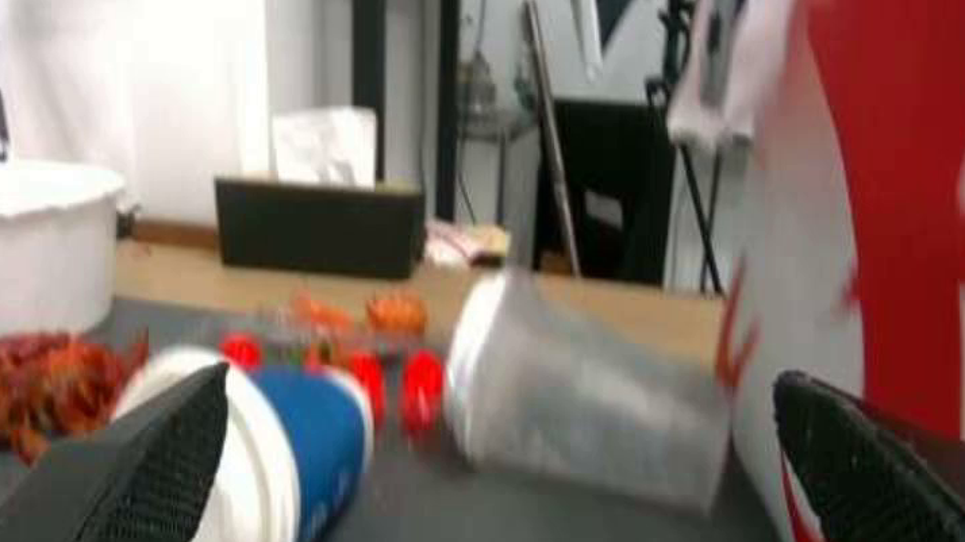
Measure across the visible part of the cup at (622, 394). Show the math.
Real span: about 15.5 cm
Edge pixels: (447, 358), (729, 416)
Apparent span = sqrt((729 - 447)^2 + (416 - 358)^2) = 288 px
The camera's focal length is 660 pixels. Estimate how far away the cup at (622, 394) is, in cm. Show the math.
Depth = focal length * real span / apparent span = 660 * 15.5 / 288 = 35.5 cm
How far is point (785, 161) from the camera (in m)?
0.32
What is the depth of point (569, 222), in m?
2.67
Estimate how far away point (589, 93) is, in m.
2.71
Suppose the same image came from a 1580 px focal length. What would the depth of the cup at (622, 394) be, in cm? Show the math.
Depth = focal length * real span / apparent span = 1580 * 15.5 / 288 = 85.0 cm
